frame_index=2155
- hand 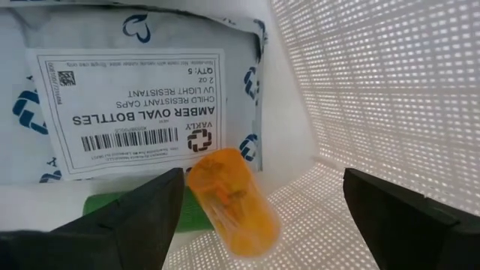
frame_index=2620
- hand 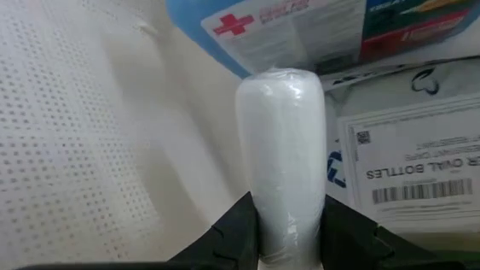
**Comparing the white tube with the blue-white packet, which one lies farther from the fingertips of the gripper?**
blue-white packet

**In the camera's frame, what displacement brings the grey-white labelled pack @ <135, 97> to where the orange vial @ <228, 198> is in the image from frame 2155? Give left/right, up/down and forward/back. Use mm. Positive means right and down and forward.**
[53, 63, 17]

